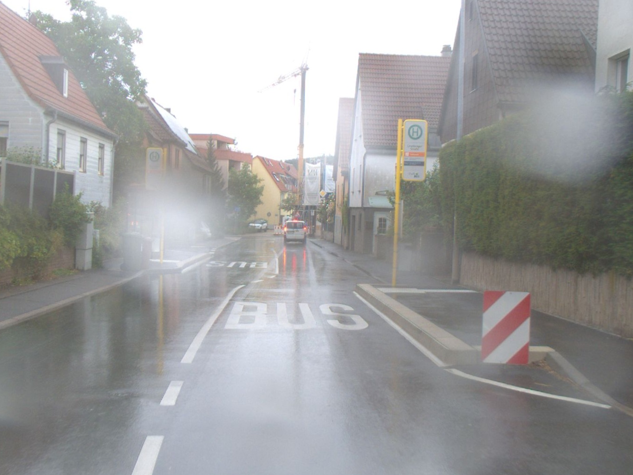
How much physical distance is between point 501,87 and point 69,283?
14.1 metres

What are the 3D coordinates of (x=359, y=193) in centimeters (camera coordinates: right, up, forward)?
(237, 231, 4227)

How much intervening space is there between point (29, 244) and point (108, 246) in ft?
27.5

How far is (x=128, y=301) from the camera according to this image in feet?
72.2

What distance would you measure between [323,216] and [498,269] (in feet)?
200

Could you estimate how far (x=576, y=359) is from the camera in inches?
319

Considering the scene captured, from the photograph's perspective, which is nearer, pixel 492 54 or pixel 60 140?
pixel 492 54

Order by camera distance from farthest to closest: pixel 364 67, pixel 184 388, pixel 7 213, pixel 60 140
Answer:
pixel 364 67 > pixel 60 140 > pixel 7 213 > pixel 184 388

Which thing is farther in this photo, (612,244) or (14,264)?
(14,264)

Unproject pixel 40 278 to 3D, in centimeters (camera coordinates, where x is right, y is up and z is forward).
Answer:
(-646, -92, 1739)

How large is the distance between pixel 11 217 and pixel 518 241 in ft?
34.0

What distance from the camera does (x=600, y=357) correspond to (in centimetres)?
809

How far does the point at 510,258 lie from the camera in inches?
590

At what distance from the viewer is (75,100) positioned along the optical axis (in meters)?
30.5

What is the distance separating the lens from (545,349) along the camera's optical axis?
8.29m

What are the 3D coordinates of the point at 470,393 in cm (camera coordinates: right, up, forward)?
(164, -159, 825)

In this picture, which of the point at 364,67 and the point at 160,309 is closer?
the point at 160,309

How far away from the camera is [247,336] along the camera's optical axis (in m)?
10.3

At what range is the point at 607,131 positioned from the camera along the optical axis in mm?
10296

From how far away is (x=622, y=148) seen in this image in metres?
9.91

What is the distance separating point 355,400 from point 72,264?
1394 centimetres

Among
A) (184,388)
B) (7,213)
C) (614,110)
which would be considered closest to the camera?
(184,388)

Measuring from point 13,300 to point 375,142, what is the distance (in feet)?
91.9
